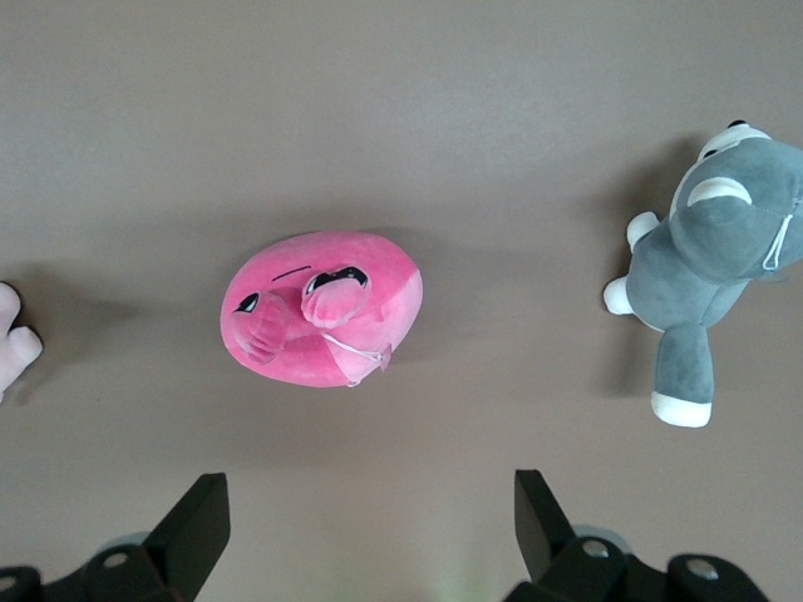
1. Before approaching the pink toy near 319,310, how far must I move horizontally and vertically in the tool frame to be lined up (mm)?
left 47 mm / up 34 mm
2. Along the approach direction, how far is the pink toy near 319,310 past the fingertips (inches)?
approximately 7.1 in
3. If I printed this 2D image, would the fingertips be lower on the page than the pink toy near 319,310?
yes
